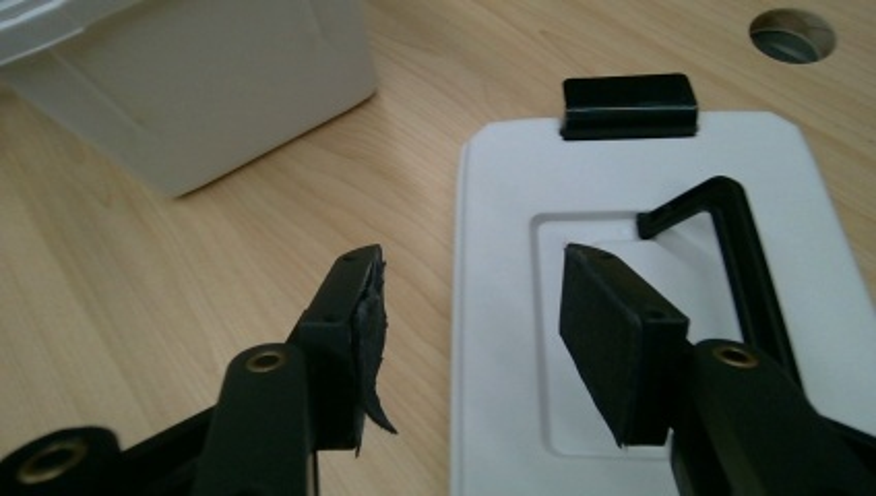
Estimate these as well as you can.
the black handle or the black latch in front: The black handle.
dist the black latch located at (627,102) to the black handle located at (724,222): 4 inches.
